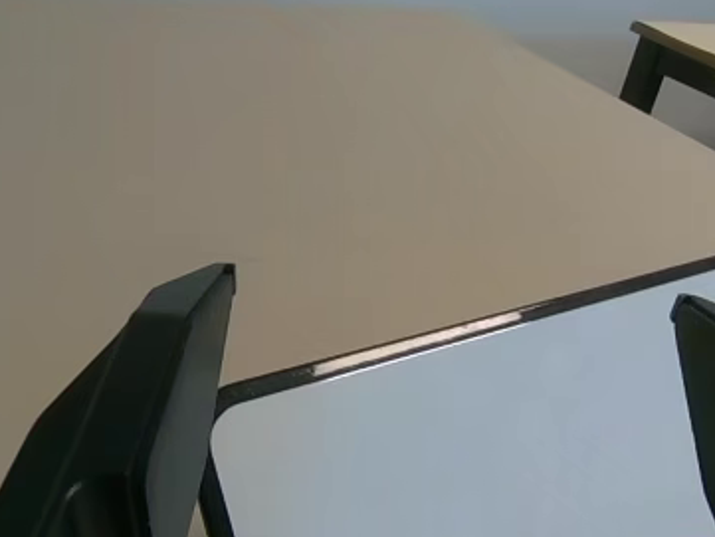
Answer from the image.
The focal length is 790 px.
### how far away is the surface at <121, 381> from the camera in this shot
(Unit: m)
0.090

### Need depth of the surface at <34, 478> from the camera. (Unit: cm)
7.7

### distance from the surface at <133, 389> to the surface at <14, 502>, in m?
0.018

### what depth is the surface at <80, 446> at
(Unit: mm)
81

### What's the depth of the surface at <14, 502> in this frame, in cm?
7.4

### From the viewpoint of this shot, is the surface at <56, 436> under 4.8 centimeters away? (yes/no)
No.

